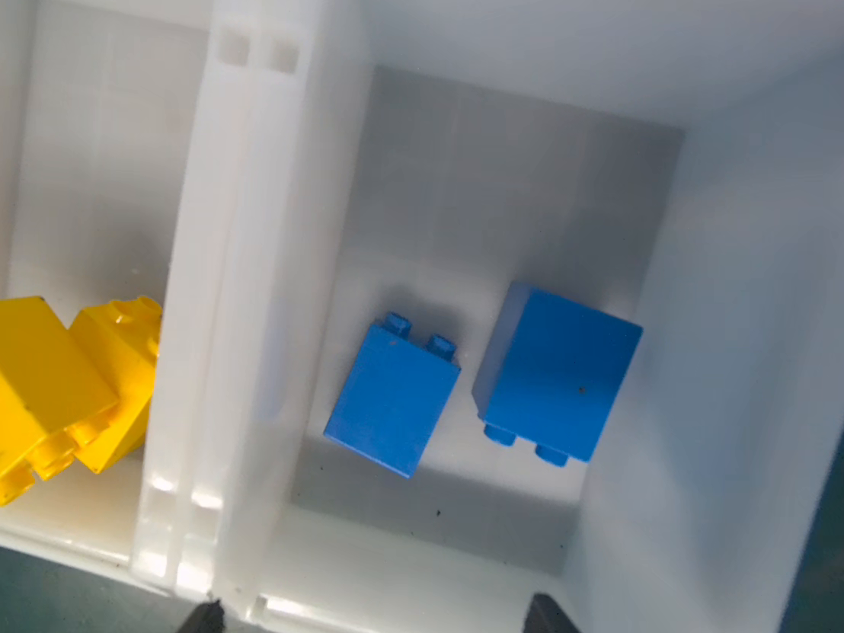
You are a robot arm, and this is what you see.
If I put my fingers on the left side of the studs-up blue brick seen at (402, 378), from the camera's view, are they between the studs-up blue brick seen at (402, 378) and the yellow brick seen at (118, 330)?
yes
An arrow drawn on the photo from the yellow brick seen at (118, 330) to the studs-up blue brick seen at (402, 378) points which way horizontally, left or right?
right
